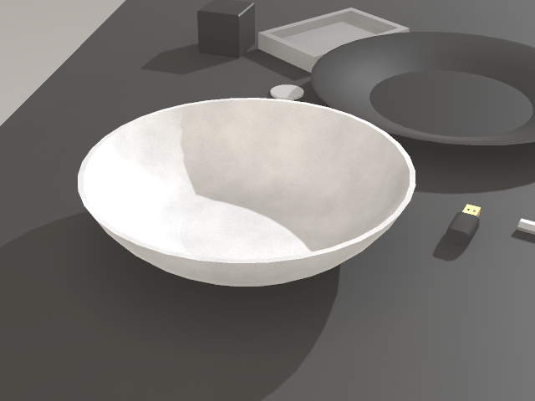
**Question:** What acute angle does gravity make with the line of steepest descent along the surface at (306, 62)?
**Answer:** about 0 degrees

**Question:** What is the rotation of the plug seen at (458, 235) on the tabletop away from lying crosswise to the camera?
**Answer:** about 62 degrees

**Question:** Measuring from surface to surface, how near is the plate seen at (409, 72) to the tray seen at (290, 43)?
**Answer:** about 0.8 cm

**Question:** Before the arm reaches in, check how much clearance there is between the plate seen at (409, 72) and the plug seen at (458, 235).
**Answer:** about 5.4 cm

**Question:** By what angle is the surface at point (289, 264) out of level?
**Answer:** about 64 degrees

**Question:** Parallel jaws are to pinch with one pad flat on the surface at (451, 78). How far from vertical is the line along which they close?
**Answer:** about 0 degrees

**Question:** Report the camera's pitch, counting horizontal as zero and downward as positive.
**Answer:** about 31 degrees

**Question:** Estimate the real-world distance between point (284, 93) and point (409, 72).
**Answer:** about 10.7 cm

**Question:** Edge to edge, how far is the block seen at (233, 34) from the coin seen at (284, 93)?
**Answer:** about 6.9 cm

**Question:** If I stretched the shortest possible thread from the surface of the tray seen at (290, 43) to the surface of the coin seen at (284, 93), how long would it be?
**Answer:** about 3.2 cm

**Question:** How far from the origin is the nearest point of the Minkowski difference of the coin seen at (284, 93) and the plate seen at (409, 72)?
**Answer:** about 1.9 cm

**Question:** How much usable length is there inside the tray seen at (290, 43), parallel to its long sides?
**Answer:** about 9.7 cm

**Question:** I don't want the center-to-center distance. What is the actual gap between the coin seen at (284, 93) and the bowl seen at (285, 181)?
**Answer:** about 10.7 cm

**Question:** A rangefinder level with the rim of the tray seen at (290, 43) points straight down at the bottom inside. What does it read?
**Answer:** about 0.8 cm

